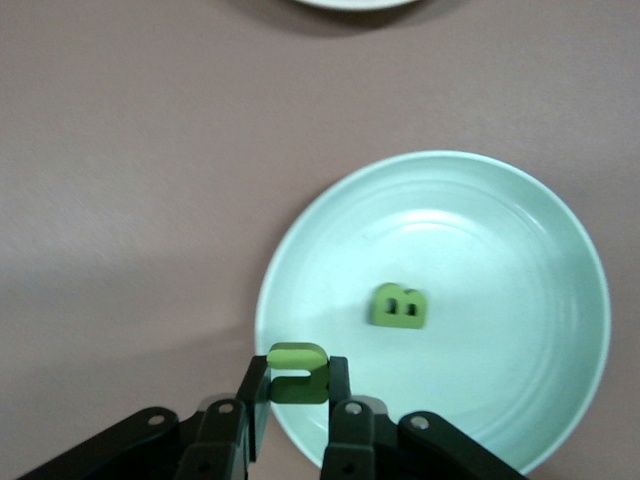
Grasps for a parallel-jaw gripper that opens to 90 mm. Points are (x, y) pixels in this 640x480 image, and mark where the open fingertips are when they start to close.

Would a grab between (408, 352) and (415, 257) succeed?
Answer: Yes

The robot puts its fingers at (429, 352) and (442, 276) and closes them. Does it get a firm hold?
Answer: No

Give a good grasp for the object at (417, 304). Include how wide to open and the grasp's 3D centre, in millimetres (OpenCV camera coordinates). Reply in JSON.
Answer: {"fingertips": [[395, 343], [400, 265]], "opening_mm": 46, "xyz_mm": [44, 36, 228]}

